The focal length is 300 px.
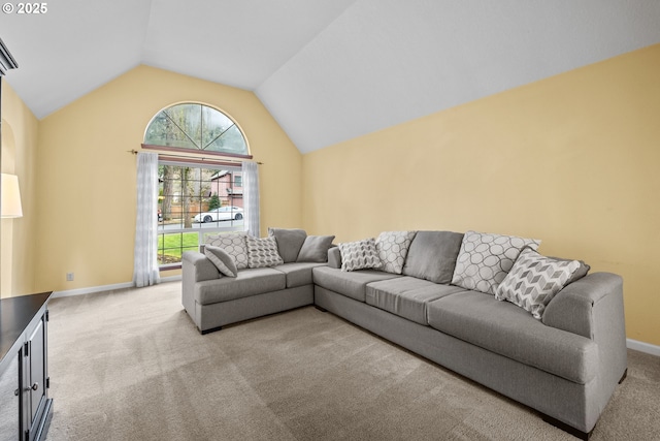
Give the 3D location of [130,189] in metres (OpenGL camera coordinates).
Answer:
(-3.02, 0.47, -4.50)

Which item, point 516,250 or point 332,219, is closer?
point 516,250

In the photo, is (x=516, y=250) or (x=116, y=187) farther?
(x=116, y=187)

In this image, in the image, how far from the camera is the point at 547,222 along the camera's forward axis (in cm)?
284

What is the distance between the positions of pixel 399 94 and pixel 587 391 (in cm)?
344

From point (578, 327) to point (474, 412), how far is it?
0.72m

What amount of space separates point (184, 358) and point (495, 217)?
327cm

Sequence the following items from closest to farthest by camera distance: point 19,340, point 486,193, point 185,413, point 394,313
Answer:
point 19,340, point 185,413, point 394,313, point 486,193

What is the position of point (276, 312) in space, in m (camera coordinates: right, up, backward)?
(-0.57, -0.99, -3.22)

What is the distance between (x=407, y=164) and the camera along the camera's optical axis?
4.15 metres

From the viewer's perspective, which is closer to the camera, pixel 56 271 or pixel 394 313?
pixel 394 313

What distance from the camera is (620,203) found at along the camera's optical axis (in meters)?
2.43

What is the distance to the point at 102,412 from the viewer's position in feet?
5.56

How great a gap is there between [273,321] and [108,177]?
134 inches

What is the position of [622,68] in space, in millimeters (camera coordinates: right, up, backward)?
(2372, 1230, -2414)

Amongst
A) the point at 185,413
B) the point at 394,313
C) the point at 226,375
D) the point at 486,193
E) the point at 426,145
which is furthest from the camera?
the point at 426,145

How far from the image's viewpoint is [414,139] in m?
4.05

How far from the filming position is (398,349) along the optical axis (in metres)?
2.42

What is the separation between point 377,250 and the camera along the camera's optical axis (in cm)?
341

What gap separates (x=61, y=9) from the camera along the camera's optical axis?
239 cm

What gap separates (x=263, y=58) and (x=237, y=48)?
1.37 feet

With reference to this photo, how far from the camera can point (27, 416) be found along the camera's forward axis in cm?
128

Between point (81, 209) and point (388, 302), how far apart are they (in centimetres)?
437
